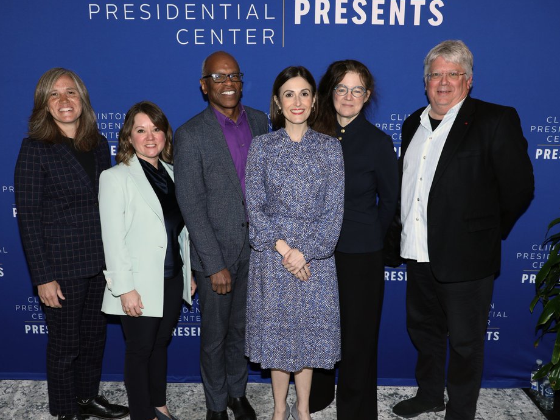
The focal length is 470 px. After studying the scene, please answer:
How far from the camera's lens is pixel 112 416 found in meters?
2.80

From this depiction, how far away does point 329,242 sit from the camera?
2262 mm

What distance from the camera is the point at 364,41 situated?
2.93 meters

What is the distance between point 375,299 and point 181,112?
1.68 metres

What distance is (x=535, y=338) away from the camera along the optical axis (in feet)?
10.5

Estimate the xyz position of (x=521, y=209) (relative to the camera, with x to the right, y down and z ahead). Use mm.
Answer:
(1293, -1, 2519)

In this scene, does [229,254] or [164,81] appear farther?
[164,81]

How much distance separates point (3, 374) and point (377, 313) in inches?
105

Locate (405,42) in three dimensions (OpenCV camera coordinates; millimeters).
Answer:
(775, -1029, 2936)

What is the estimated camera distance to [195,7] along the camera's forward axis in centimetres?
289

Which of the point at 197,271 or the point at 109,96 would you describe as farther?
the point at 109,96

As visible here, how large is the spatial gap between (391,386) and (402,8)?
2481mm

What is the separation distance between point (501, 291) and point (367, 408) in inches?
50.7

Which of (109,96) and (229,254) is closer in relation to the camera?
(229,254)

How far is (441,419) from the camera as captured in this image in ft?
9.29

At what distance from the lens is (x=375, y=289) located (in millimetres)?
2455

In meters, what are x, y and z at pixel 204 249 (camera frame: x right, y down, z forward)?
(-0.38, 0.20, 2.38)

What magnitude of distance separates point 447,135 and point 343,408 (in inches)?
62.3

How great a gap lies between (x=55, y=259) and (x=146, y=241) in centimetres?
50

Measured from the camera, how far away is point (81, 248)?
2.45 m

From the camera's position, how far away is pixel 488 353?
10.6 ft
